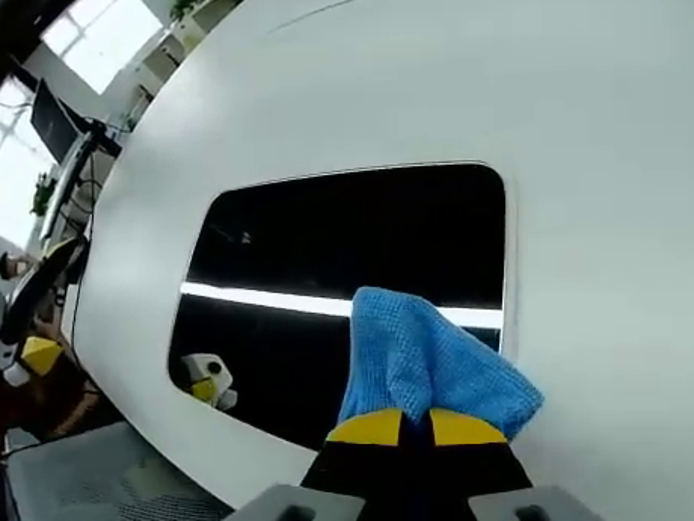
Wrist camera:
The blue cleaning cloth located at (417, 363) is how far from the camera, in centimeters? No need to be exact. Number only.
11
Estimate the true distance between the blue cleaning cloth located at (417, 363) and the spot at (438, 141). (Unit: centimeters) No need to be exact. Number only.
13
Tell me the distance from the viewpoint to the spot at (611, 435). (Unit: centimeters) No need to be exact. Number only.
8
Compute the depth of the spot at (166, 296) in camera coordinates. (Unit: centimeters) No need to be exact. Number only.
25
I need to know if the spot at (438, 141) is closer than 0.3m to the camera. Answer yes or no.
Yes
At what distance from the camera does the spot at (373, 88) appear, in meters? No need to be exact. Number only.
0.23
